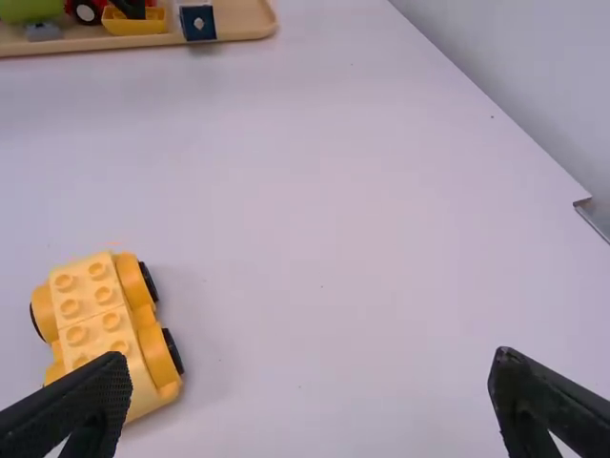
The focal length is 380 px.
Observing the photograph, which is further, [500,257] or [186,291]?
[500,257]

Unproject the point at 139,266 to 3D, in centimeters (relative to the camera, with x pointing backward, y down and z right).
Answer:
(-21.3, 1.9, -9.5)

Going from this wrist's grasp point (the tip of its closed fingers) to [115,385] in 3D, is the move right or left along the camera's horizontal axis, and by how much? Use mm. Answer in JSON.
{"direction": "left", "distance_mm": 46}

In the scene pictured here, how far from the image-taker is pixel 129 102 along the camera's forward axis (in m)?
0.348

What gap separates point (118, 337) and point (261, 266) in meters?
0.102

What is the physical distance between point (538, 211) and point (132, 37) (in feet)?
1.427

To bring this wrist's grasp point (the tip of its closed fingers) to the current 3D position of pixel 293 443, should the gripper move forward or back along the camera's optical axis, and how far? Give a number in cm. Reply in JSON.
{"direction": "forward", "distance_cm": 9.8}

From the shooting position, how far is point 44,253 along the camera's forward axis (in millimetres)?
245

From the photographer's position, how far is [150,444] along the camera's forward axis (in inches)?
7.35

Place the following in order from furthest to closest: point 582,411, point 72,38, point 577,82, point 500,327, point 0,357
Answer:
point 72,38 → point 577,82 → point 500,327 → point 0,357 → point 582,411

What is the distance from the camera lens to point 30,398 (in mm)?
69

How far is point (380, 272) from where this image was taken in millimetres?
262

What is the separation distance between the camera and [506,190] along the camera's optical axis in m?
0.327

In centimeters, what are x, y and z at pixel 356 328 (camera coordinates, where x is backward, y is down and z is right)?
(-23.5, 6.0, 3.2)

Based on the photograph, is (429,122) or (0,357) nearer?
(0,357)

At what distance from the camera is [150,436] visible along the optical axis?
0.189 metres

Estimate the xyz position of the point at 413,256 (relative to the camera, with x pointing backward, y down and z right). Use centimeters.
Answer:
(-27.3, 1.7, 7.8)

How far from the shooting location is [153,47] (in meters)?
0.411

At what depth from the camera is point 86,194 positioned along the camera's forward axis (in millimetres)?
278

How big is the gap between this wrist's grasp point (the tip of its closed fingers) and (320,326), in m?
0.141

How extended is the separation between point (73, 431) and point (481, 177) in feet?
1.118

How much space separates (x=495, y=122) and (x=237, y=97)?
0.267 meters

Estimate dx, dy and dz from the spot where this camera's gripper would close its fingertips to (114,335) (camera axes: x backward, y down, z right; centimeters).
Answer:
(-8.4, 1.4, -9.3)

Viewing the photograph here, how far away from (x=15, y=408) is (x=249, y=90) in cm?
36.0

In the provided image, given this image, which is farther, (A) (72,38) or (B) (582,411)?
(A) (72,38)

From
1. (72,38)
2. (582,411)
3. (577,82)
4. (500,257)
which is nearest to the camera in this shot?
(582,411)

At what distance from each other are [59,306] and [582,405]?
204mm
